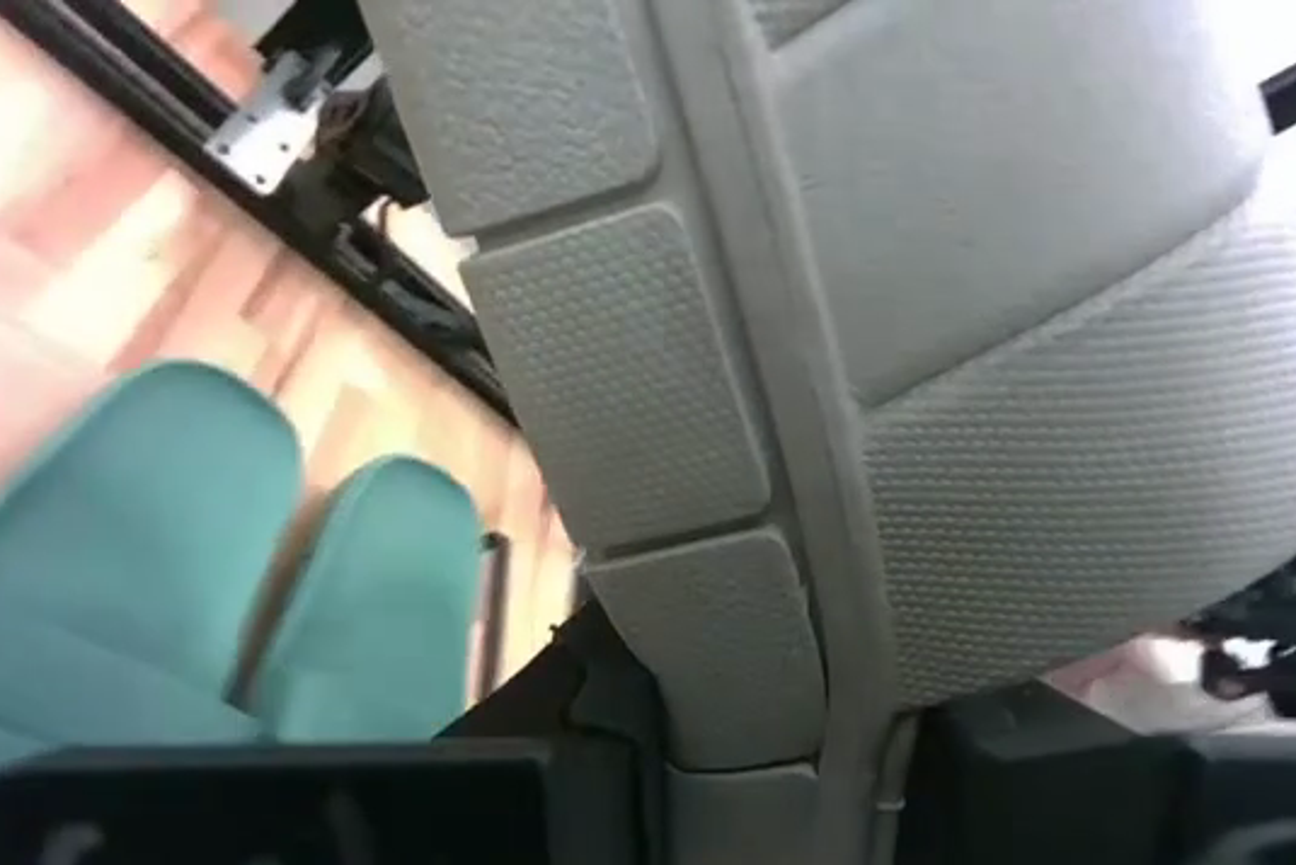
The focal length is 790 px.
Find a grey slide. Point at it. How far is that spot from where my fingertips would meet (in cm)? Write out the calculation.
Where the fingertips would meet: pixel (743, 581), depth ≈ 11.0 cm
Grey slide: pixel (887, 282), depth ≈ 6.3 cm
Forward = object depth - fingertip depth = 6.3 - 11.0 = -4.7 cm
Right of the fingertips ≈ 0.7 cm
Down from the fingertips ≈ -3.2 cm
Distance = sqrt(forward^2 + right^2 + down^2) = sqrt((-4.7)^2 + 0.7^2 + (-3.2)^2) = 5.7 cm
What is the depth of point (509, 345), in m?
0.067
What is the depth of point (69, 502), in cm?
25.2
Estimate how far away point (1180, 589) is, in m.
0.067
